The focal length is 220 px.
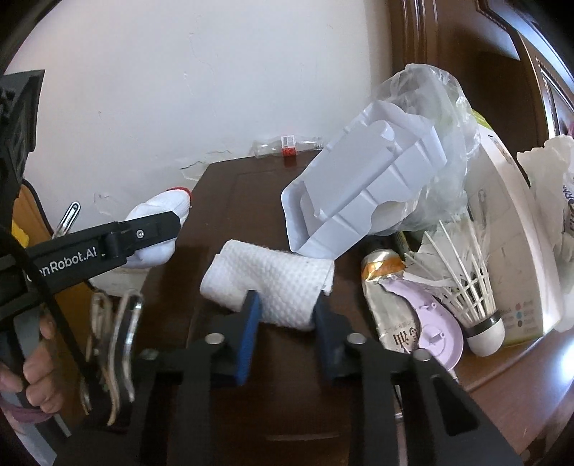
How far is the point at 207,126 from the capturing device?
0.28m

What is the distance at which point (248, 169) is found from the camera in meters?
0.28

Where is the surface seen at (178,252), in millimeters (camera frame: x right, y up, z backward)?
(-96, -11, -178)

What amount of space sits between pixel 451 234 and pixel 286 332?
0.11 m

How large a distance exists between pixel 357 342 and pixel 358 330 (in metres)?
0.04

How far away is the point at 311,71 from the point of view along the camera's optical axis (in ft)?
0.76

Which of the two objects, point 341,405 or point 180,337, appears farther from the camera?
point 180,337

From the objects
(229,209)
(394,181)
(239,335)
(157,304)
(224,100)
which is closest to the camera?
(239,335)

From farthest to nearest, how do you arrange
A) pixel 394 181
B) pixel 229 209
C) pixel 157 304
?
1. pixel 229 209
2. pixel 157 304
3. pixel 394 181

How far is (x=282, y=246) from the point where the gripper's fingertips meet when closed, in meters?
0.05

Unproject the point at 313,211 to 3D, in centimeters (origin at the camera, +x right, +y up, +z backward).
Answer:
(1.7, 1.9, -13.9)

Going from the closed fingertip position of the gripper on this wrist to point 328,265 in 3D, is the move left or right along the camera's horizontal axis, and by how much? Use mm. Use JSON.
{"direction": "right", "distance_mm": 23}

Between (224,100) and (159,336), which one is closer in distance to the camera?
(159,336)

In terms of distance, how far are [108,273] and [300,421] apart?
0.74 m

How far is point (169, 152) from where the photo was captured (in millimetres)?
307

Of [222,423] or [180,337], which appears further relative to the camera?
[180,337]

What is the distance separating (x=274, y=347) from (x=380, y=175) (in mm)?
110

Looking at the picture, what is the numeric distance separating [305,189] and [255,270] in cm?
7.2

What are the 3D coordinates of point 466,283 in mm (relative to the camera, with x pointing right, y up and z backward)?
(98, -23, -90)

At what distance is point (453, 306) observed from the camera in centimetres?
9.4

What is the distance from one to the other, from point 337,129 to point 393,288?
258 mm

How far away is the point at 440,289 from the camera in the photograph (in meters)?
0.10

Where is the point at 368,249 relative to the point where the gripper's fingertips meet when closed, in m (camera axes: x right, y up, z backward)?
(0.053, 0.031, -0.011)

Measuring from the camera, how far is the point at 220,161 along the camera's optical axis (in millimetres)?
323

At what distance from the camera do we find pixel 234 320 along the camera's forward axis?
0.09 m

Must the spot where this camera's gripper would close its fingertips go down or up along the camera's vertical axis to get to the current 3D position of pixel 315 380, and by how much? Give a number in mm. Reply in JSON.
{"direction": "down", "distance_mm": 36}

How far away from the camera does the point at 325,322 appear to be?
9.2 cm
